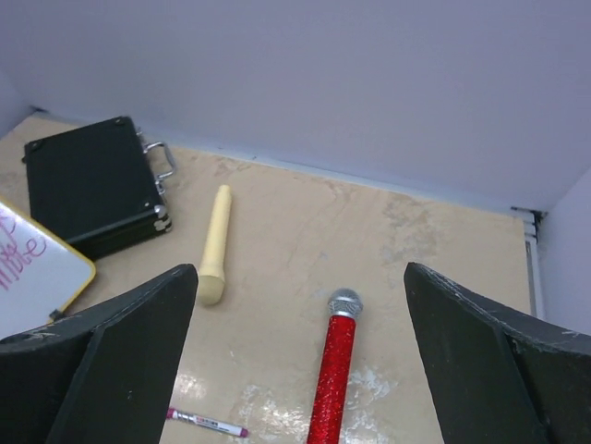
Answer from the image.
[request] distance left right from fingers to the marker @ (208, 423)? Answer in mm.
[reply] 122 millimetres to the left
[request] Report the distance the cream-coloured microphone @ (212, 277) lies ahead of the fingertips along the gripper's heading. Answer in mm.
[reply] 208 millimetres
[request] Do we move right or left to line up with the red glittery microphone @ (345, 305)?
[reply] right
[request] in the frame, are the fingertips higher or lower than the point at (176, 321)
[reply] higher
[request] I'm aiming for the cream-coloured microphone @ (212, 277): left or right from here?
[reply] left
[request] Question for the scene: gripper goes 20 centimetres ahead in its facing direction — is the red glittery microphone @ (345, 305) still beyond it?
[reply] no
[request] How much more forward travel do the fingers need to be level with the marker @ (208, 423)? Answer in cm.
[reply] 2.3 centimetres
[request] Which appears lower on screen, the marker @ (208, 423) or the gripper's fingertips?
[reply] the marker @ (208, 423)
